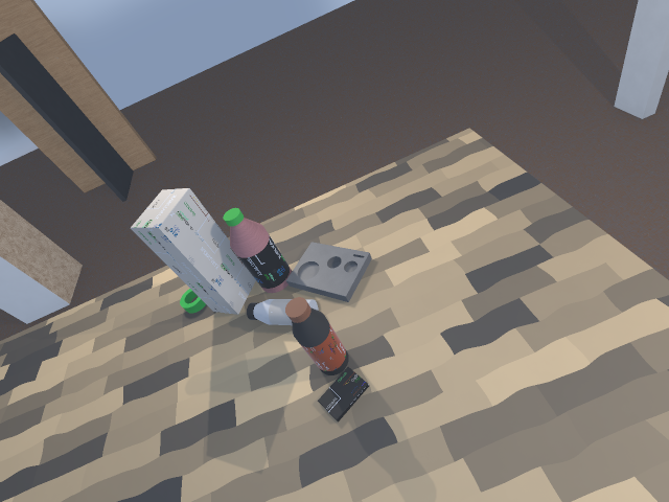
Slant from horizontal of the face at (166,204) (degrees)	0°
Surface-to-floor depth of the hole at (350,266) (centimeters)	0.9 cm
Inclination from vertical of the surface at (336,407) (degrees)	90°
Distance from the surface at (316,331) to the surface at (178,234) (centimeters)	26.3 cm
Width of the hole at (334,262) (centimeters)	2.8 cm
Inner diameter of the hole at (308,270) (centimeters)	4.3 cm
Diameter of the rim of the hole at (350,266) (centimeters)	2.6 cm
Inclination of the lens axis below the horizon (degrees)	44°
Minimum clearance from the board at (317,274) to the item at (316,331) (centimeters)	8.0 cm
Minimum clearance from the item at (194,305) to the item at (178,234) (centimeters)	2.9 cm
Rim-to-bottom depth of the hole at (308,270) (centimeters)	0.8 cm
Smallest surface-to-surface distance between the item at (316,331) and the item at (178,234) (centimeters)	19.7 cm
